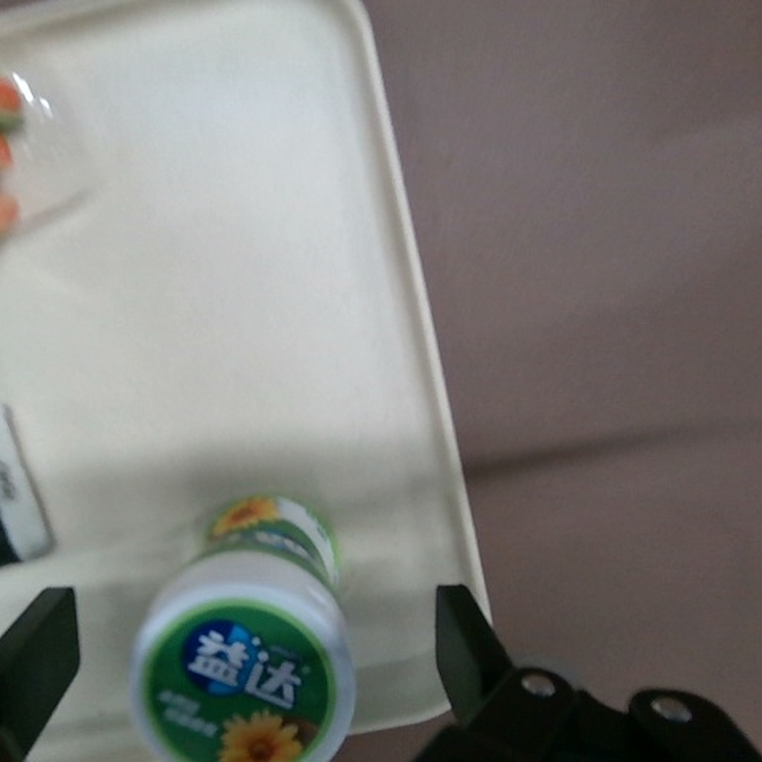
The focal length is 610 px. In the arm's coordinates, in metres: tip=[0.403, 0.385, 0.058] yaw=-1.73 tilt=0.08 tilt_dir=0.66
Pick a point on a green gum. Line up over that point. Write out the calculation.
Green gum: at (243, 661)
Going straight down, the gripper lands at: (262, 592)
Gap right in the picture ≈ -0.003 m
Gap up in the picture ≈ -0.010 m
Picture right, in the arm's axes = (cos(yaw), sin(yaw)) = (cos(-1.73), sin(-1.73)) = (-0.159, -0.987)
Picture up, in the arm's axes = (-sin(yaw), cos(yaw)) = (0.987, -0.159)
Move = gap right × picture right + gap up × picture up = -0.003 × (-0.159, -0.987) + (-0.010) × (0.987, -0.159) = (-0.009, 0.005) m
New position = tip + move = (0.403, 0.385) + (-0.009, 0.005) = (0.394, 0.390) m
Length of the move = √((-0.009)² + 0.005²) = 0.010 m
Lined up to begin with (within 0.02 m)? 0.010 < 0.02, so yes
